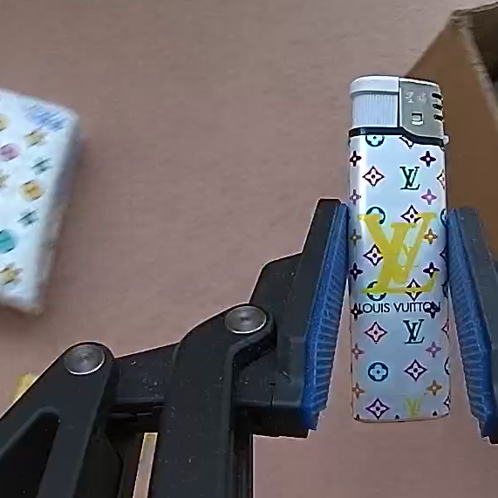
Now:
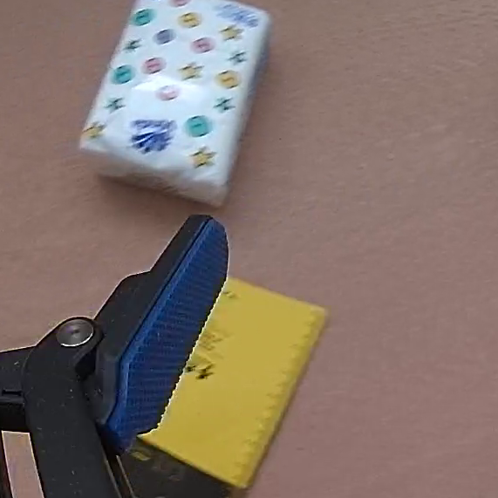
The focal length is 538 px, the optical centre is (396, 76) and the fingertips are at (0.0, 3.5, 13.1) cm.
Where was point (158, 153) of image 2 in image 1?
out of view
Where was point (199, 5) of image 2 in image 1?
[7, 106]
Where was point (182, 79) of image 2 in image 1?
out of view
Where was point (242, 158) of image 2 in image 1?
[57, 266]
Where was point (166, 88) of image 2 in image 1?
out of view
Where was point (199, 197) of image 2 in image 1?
[18, 307]
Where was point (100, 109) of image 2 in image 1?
out of view
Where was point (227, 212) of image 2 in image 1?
[47, 319]
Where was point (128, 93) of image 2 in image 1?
out of view
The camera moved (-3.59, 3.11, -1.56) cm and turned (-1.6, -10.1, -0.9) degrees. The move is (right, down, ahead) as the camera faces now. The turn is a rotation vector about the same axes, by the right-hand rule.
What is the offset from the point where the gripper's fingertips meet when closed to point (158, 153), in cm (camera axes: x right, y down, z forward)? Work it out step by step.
Same point in image 1: out of view, so can't triangulate
Estimated depth ≈ 16.5 cm
Right of the camera ≈ -7.9 cm
Down from the camera ≈ 2.6 cm
From the fingertips = (right, down, depth) − fingertips = (-7.9, 2.6, 16.5) − (0.0, 3.5, 13.1) = (-7.9, -0.9, 3.4) cm
Would closing now pinch that exact spot? no
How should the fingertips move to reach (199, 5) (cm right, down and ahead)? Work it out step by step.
Same point in image 1: (7, 106)
Lens distortion: too large to triangulate
Estimated depth ≈ 19.5 cm
Right of the camera ≈ -7.6 cm
Down from the camera ≈ -2.7 cm
From the fingertips = (right, down, depth) − fingertips = (-7.6, -2.7, 19.5) − (0.0, 3.5, 13.1) = (-7.6, -6.2, 6.4) cm
Would closing now pinch that exact spot? no
